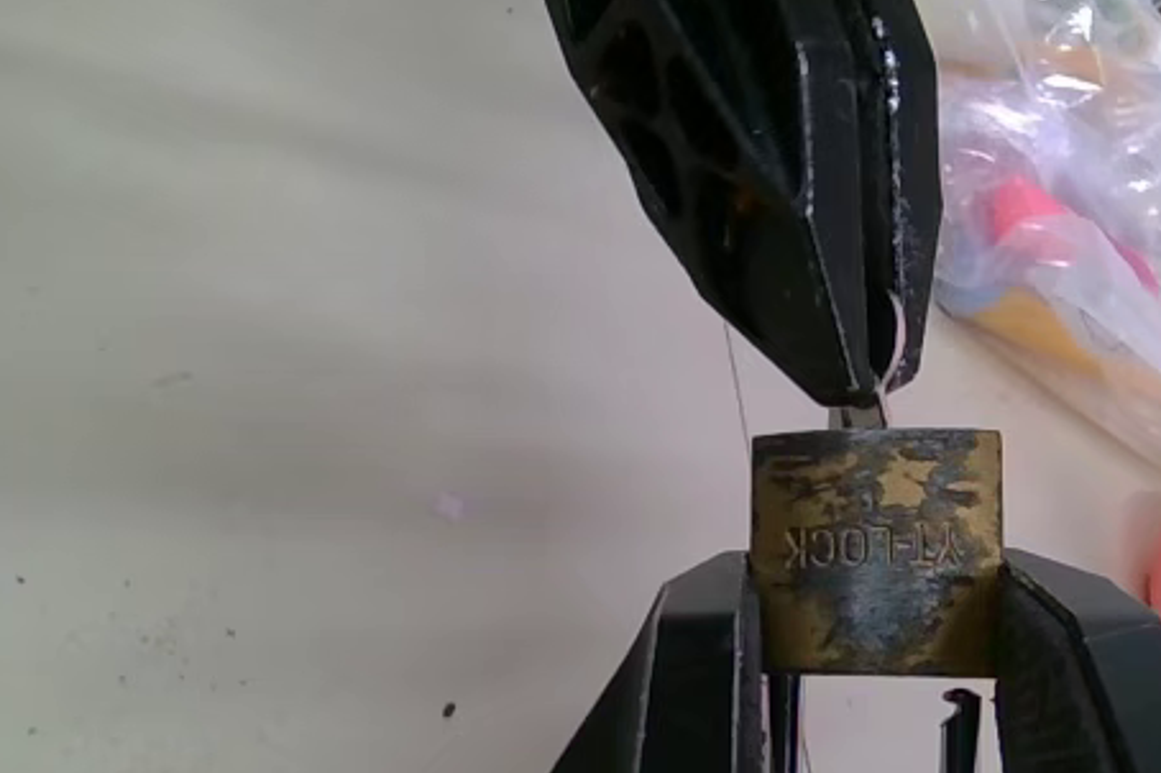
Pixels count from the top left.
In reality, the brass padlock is 2 centimeters wide.
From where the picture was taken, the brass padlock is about 10 centimeters away.
